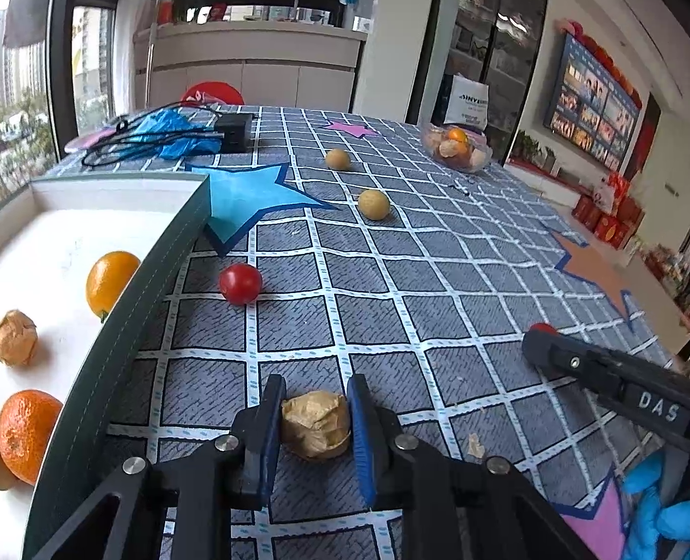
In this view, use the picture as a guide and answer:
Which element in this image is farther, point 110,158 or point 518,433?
point 110,158

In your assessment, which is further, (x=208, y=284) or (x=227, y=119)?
(x=227, y=119)

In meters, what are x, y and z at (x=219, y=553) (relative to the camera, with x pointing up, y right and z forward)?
(-0.050, -0.022, 0.037)

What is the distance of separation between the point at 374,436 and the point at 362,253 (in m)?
0.146

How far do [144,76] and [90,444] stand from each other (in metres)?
1.669

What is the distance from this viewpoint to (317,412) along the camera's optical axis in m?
0.097

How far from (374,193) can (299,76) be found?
1.450 metres

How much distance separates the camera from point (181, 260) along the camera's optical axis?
16.8 centimetres

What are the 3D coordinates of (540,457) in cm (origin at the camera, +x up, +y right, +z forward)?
(-8.7, 10.4, 11.6)

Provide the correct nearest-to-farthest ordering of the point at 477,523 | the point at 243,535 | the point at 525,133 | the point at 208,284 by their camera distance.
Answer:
the point at 477,523 → the point at 243,535 → the point at 208,284 → the point at 525,133

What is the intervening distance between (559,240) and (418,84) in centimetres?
142.1

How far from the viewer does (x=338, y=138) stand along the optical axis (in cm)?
43.5

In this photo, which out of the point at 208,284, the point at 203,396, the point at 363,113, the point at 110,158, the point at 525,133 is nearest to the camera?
the point at 203,396

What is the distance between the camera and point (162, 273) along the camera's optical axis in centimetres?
14.3

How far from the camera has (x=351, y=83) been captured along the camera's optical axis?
139.5 centimetres

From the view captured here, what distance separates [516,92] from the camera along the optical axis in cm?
173.3

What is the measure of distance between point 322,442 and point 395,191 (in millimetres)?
268

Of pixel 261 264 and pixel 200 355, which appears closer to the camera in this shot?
pixel 200 355

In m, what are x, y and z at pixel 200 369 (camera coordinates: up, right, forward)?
(-0.039, -0.064, 0.122)

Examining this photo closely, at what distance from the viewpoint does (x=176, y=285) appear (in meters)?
0.157

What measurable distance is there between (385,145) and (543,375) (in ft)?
1.331

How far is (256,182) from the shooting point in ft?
0.876

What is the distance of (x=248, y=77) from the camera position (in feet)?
4.052
